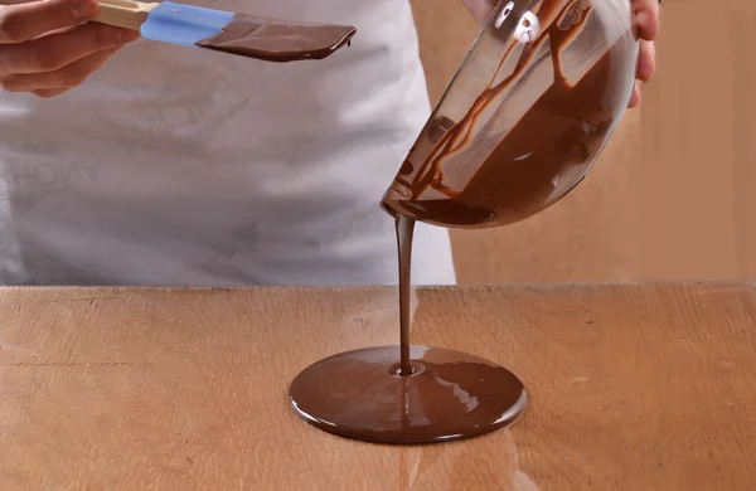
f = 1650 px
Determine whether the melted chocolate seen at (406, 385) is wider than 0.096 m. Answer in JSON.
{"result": true}
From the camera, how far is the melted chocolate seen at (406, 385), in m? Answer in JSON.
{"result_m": 1.36}
